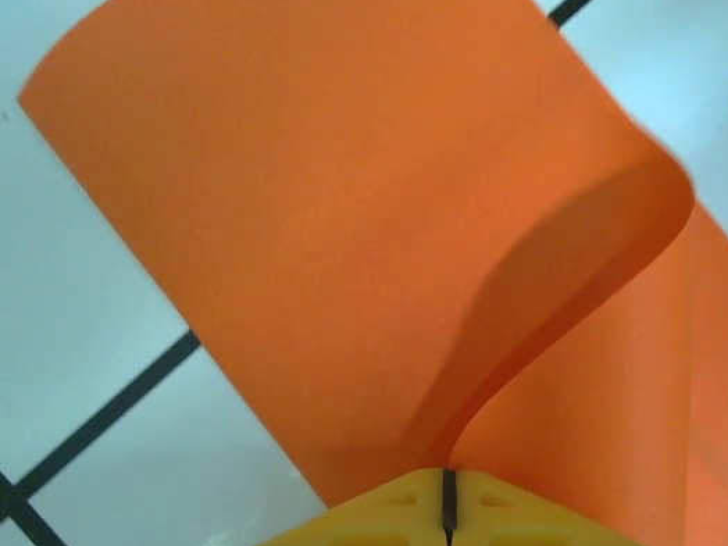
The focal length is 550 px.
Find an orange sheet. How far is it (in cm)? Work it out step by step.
Location: (421, 239)
Edge pixels: (299, 466), (682, 172)
Apparent size = sqrt((682 - 299)**2 + (466 - 172)**2) = 483 px
Actual size ~ 9.6 cm
Distance from the camera = focal length * actual size / apparent size = 550 * 9.6 / 483 = 10.9 cm
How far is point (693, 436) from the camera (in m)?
0.107
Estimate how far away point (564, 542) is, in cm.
6.8
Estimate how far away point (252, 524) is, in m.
0.101
